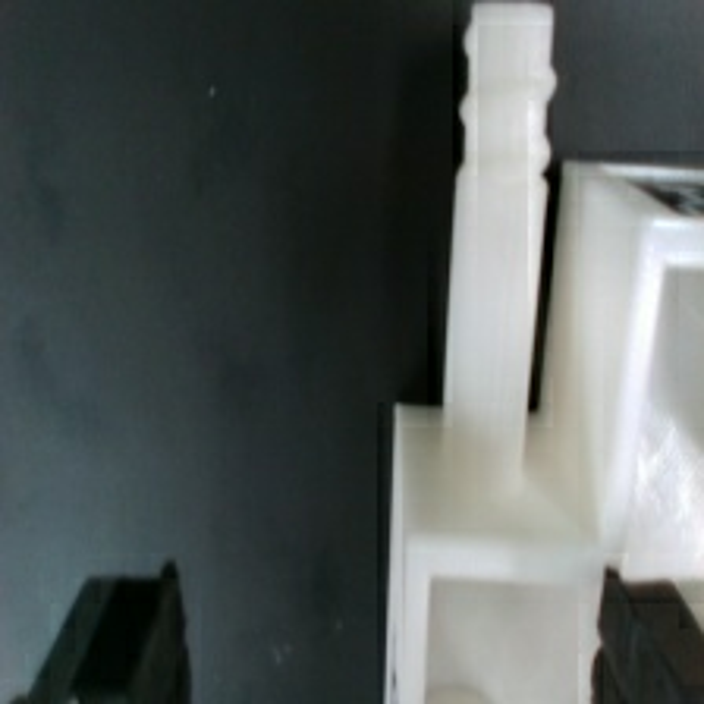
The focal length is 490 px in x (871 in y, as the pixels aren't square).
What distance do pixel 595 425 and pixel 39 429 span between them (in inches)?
4.44

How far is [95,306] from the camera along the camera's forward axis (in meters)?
0.10

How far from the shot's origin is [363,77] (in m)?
0.10

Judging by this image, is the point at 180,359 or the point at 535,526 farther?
the point at 180,359

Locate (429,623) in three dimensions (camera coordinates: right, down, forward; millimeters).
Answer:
(17, 37, 117)

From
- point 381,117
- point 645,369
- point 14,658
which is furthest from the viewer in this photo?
point 14,658

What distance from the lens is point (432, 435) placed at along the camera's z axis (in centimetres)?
10.2

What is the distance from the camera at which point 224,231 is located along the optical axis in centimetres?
10.0

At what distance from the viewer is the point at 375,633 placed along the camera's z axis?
119 mm

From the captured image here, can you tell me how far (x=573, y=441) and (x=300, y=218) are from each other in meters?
0.06

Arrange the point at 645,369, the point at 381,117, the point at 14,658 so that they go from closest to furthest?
the point at 645,369, the point at 381,117, the point at 14,658

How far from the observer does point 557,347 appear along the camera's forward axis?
0.10m

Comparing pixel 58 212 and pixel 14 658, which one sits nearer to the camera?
pixel 58 212

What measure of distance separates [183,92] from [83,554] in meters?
0.07

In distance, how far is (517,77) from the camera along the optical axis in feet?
0.26

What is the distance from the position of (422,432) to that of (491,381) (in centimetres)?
1.9

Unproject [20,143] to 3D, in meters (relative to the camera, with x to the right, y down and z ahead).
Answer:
(-0.066, -0.022, 0.097)

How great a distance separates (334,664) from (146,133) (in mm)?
79

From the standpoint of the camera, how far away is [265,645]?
0.12 metres

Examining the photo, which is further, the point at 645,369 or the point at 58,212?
the point at 58,212

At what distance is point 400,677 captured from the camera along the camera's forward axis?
0.09 meters

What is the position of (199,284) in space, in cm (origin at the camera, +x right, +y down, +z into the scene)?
(-3.3, -0.7, 10.3)

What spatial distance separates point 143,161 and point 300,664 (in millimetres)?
73
